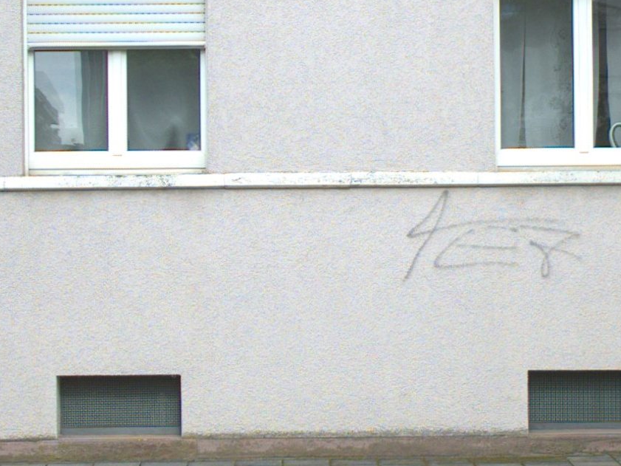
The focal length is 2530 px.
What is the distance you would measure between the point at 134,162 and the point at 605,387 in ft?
11.1

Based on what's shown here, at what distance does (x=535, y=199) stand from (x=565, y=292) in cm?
63

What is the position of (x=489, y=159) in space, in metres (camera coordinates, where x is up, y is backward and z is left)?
(0.47, -16.25, -1.15)

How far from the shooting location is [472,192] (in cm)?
1625

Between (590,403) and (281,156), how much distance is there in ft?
8.40

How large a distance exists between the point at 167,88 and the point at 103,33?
616 mm

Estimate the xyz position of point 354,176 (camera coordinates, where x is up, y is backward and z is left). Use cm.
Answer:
(36, -1626, -28)

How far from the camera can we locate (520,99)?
16579 mm

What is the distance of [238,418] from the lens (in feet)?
53.3

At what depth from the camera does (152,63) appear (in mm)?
16679

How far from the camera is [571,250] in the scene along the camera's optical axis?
16.3m

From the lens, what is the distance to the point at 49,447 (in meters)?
16.2

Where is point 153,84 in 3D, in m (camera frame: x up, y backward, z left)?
(0.97, -16.59, 1.03)

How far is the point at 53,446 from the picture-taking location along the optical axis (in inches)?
637

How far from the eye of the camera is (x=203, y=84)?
16.6 m

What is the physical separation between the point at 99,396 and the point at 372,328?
6.04 ft

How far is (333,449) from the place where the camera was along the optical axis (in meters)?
16.2
